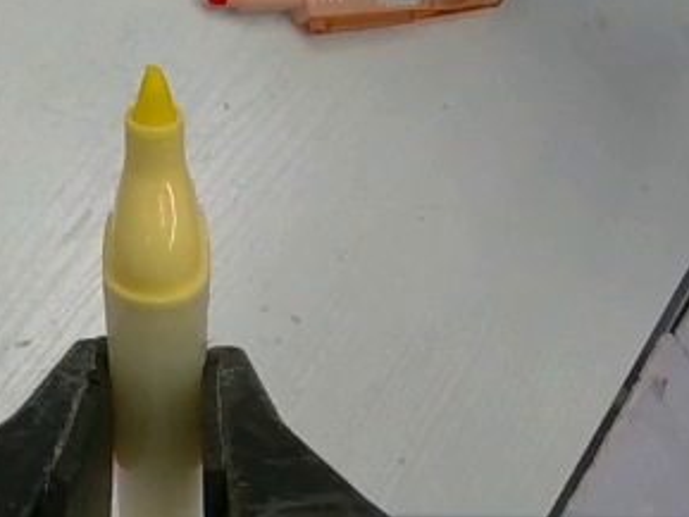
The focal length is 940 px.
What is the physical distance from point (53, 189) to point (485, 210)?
161mm

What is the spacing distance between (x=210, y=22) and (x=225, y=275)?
79 millimetres

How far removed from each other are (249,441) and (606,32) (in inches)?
12.85

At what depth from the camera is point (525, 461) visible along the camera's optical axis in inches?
14.30

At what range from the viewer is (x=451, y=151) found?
34.3cm

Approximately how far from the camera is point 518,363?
0.361 metres

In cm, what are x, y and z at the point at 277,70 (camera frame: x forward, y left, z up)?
(30.3, 2.2, 6.1)

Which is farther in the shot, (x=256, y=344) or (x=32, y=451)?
(x=256, y=344)

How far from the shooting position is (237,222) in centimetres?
29.5

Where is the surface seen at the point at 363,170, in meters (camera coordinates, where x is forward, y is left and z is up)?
(0.322, -0.006, 0.030)

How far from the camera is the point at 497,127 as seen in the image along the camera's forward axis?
0.355 m

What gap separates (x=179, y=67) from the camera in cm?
28.4

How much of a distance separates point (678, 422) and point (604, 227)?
90mm

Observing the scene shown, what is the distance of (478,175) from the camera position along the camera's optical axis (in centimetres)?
35.0

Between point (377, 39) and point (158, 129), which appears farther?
point (377, 39)

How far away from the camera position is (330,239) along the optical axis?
315mm

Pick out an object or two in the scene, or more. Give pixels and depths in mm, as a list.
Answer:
- uncapped yellow marker [158,232]: 117 mm

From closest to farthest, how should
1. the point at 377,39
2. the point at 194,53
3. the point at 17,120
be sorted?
the point at 17,120
the point at 194,53
the point at 377,39
